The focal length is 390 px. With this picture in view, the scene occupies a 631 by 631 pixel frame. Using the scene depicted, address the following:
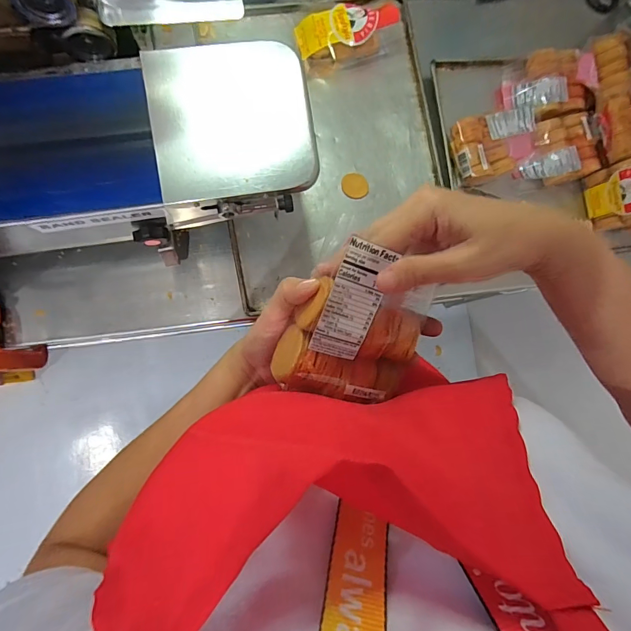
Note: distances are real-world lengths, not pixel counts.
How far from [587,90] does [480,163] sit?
198 millimetres

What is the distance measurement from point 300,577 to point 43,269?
521 millimetres

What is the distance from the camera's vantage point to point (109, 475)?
0.33 m

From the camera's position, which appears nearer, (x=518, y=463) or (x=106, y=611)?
(x=106, y=611)

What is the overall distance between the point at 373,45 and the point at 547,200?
35.8 centimetres

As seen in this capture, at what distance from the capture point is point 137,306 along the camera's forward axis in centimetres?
53.3

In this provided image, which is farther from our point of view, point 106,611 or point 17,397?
point 17,397

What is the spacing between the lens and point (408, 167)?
574mm

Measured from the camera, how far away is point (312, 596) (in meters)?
0.16

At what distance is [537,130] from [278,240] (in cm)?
41.4

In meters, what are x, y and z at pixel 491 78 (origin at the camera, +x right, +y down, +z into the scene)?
(0.265, -0.357, 0.582)

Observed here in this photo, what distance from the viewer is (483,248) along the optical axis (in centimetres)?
22.6

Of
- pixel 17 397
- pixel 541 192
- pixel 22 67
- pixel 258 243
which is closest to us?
pixel 22 67

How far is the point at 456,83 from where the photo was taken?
57.9 centimetres

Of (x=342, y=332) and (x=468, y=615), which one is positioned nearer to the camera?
(x=468, y=615)

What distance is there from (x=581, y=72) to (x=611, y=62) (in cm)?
3.8

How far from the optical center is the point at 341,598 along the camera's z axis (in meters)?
0.16

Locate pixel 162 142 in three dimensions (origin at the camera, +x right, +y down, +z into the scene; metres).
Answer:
(-0.149, -0.169, 0.377)

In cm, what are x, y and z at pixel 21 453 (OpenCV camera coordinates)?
(-94.8, 44.4, 124.5)

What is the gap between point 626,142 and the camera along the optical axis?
53.3 cm

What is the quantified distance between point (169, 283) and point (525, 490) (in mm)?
480

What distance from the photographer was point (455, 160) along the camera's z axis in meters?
0.56

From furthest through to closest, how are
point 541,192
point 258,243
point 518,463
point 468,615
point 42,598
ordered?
1. point 541,192
2. point 258,243
3. point 42,598
4. point 518,463
5. point 468,615
